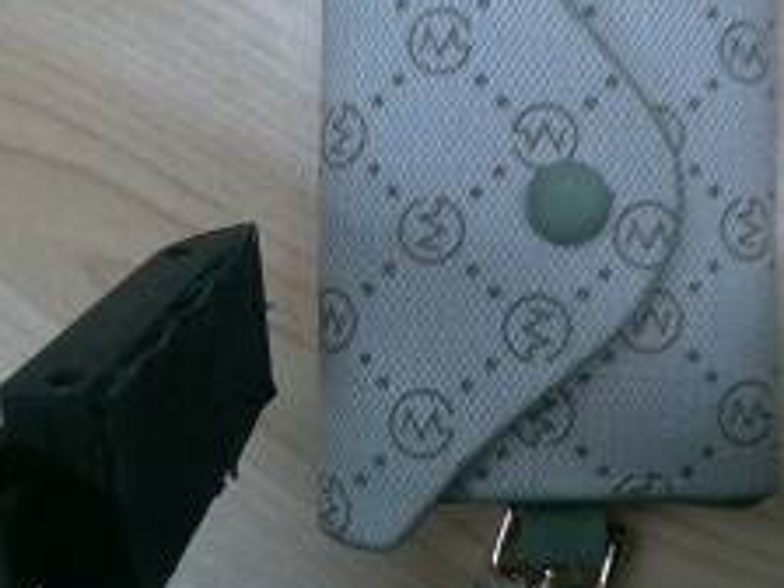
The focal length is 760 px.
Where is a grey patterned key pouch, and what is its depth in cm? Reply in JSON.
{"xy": [547, 327], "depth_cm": 9.5}
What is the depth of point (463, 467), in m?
0.095
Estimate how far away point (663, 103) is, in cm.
10.2
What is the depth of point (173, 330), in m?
0.070
